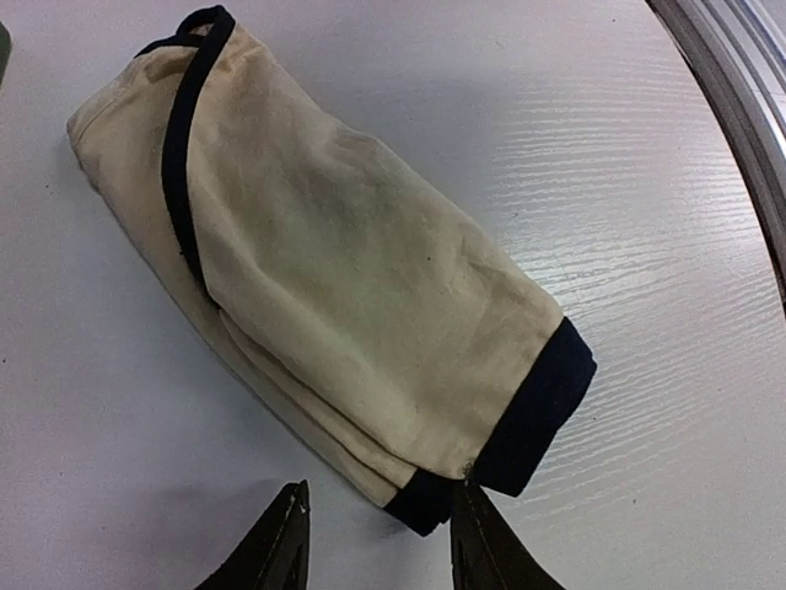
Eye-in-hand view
Input: I need the width of the cream cloth. In mm, please.
Output: 84
Input: camera to the cream cloth distance pls
In mm, please.
Output: 121
